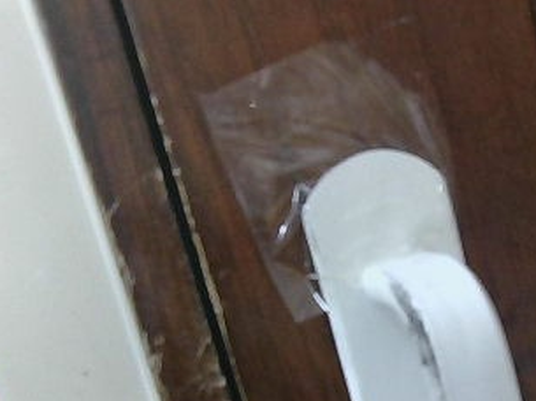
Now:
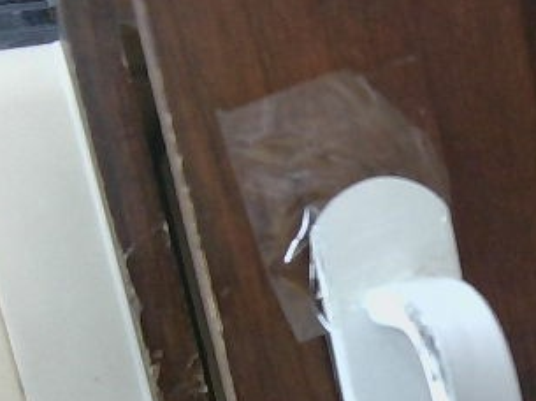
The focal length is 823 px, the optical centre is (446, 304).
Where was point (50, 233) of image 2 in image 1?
[13, 188]
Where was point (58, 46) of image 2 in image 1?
out of view
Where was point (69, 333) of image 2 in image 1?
[46, 316]
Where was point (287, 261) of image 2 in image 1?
moved
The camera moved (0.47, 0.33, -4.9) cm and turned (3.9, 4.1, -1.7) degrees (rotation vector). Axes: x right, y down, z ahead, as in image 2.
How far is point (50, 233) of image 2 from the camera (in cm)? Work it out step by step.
Same point in image 1: (13, 188)
Lens distortion: small
Without the rotation = (13, 188) rotated by (-3.9, -4.1, 1.7) degrees = (-58, 227)
Disparity in x = -58 - 50 = -108 px
Pixels from centre = -58 - 446 = -504 px
Depth = (focal length * move right - pixels from centre * move ahead) / disparity = (823 * 0.47 - (-504) * (-4.9)) / (-108) = (386.81 - 2469.6) / (-108) = -2082.79 / (-108) = 19.3 cm
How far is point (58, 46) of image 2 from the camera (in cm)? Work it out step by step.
Same point in image 1: out of view, so can't triangulate
Estimated depth: about 19.8 cm
